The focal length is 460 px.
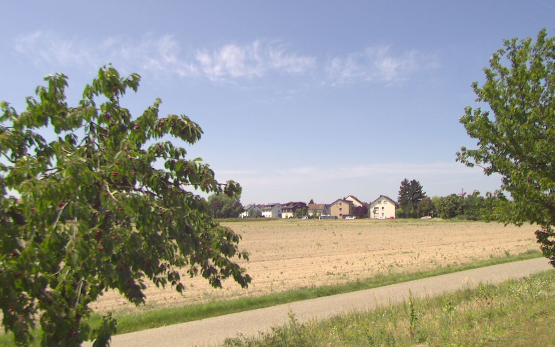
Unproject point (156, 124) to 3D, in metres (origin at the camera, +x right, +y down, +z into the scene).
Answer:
(-1.30, -0.50, 4.96)

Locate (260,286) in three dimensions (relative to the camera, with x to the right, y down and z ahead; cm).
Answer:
(-64, 407, 1678)

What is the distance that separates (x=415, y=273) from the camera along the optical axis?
62.6ft

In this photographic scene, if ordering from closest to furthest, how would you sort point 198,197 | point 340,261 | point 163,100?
point 198,197 < point 163,100 < point 340,261

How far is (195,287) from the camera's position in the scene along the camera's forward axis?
53.7 feet

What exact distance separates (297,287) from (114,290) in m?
6.59

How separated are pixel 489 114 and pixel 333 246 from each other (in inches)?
825

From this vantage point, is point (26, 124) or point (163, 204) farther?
point (26, 124)

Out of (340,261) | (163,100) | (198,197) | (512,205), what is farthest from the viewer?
(340,261)

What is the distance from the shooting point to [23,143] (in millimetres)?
5471

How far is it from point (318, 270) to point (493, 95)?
1068cm

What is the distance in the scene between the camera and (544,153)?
12946 mm

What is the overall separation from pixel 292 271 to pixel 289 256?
21.3ft

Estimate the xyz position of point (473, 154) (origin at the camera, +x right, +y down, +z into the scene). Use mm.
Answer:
(6902, -615, 16229)

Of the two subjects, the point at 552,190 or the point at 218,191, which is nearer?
the point at 218,191

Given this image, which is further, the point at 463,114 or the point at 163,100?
the point at 463,114

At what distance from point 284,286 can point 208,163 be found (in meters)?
12.0

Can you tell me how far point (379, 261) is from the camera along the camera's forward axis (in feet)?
80.0

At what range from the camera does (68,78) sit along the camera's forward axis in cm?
452

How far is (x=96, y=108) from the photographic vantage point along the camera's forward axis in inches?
170

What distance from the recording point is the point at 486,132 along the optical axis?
14195 mm

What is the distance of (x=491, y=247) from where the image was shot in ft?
113

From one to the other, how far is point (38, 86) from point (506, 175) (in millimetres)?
14491
